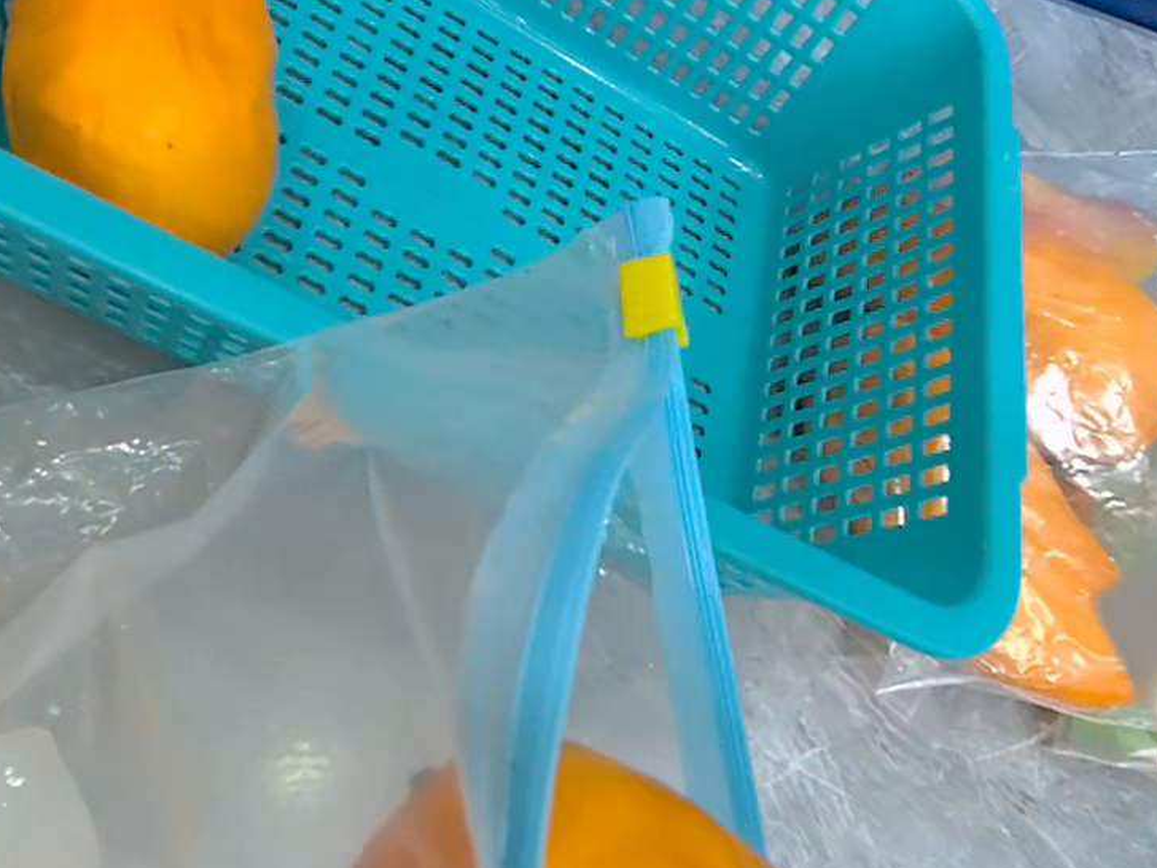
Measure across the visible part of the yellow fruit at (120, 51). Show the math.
Real span: about 7.2 cm
Edge pixels: (7, 51), (276, 51)
Span in the image = 276 - 7 = 269 px
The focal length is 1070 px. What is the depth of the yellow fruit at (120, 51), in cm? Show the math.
Distance = focal length * real span / span in the image = 1070 * 7.2 / 269 = 28.6 cm
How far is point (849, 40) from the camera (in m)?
0.43
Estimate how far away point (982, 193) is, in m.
0.38
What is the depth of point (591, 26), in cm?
44.8
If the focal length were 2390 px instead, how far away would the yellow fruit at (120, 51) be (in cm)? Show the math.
Distance = focal length * real span / span in the image = 2390 * 7.2 / 269 = 64.0 cm
